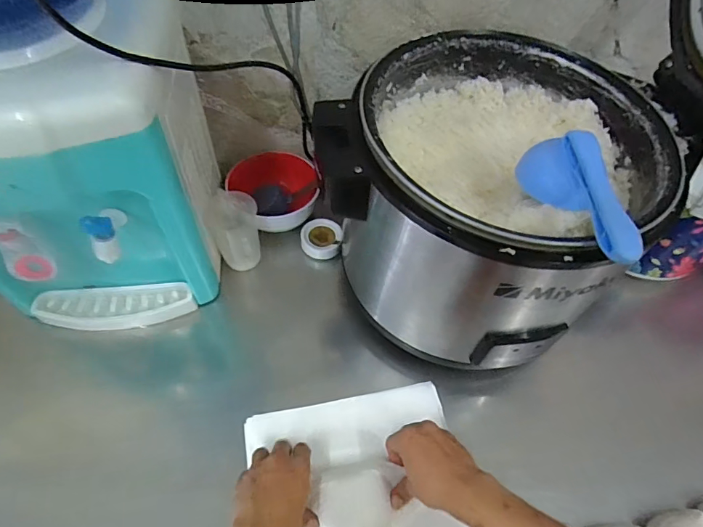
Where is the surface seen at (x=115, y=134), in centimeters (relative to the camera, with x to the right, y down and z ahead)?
(-21.3, -11.7, 41.1)

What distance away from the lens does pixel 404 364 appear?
0.679 m

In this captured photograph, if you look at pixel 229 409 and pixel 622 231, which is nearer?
pixel 622 231

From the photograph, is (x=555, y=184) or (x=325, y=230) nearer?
(x=555, y=184)

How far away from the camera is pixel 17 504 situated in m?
0.547

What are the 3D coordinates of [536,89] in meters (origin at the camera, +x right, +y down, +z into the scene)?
(0.257, -0.241, 0.602)

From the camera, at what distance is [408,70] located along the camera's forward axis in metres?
0.564

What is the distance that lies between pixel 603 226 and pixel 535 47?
0.324 metres

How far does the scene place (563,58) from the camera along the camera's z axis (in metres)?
0.565

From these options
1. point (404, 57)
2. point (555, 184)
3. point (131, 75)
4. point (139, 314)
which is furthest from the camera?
point (139, 314)

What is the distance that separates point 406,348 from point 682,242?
43.7cm

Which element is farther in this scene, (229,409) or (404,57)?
(229,409)

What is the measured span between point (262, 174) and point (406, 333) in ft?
1.175

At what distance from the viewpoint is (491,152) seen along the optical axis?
58.7cm

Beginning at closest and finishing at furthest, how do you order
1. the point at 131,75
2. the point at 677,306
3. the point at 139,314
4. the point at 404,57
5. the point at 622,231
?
the point at 622,231 → the point at 131,75 → the point at 404,57 → the point at 139,314 → the point at 677,306

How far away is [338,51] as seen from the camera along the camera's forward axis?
2.120ft

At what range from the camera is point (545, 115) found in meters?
0.585

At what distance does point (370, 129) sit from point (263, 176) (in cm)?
34.1

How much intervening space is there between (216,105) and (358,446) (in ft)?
1.794

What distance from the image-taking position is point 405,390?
2.015ft

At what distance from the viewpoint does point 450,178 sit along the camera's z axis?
0.559 metres

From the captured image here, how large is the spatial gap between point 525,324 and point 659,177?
23.4cm

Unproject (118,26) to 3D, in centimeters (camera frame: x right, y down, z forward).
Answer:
(-22.7, -23.2, 44.5)
